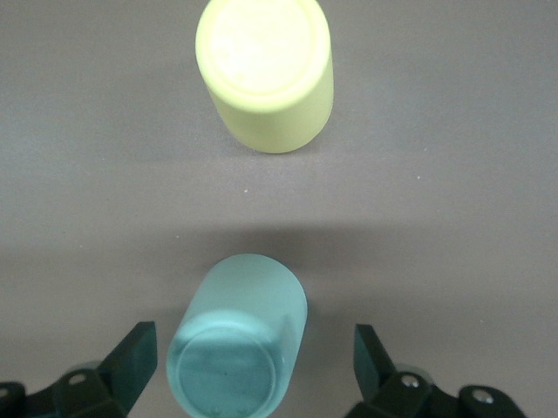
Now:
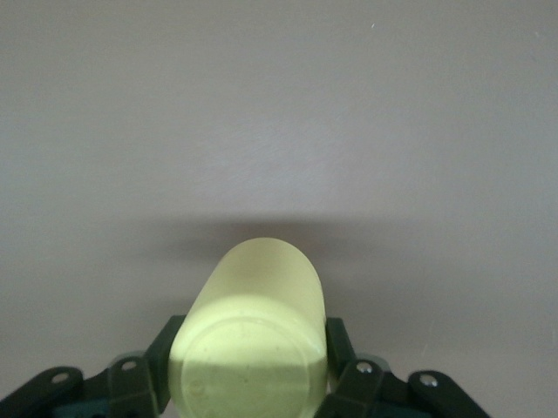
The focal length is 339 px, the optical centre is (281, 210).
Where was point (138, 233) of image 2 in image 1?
[98, 62]
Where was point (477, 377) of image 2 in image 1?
[475, 205]
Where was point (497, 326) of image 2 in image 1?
[496, 146]
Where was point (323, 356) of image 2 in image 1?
moved
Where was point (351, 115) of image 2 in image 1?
out of view
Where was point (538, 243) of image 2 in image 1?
[543, 47]
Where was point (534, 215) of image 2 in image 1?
[538, 14]
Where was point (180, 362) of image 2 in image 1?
moved
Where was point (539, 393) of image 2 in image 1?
[544, 219]
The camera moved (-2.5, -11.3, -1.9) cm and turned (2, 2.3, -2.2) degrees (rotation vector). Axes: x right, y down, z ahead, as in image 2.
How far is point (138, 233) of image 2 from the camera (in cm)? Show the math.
Match in image 1: (98, 62)
Lens distortion: small
Without the rotation = (98, 62) rotated by (-2, -2.3, 2.2) degrees = (89, 66)
Disparity in y = 66 - 233 = -167 px
Pixels from centre = 66 - 210 = -144 px
Depth = (focal length * move down - pixels from centre * move ahead) / disparity = (339 * (-11.3) - (-144) * (-1.9)) / (-167) = (-3830.7 - 273.6) / (-167) = -4104.3 / (-167) = 24.6 cm
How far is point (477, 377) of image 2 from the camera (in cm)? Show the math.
Match in image 1: (475, 205)
Lens distortion: small
Without the rotation = (475, 205) rotated by (-2, -2.3, 2.2) degrees = (457, 224)
Disparity in y = 224 - 377 = -153 px
Pixels from centre = 224 - 210 = 14 px
Depth = (focal length * move down - pixels from centre * move ahead) / disparity = (339 * (-11.3) - 14 * (-1.9)) / (-153) = (-3830.7 - (-26.6)) / (-153) = -3804.1 / (-153) = 24.9 cm
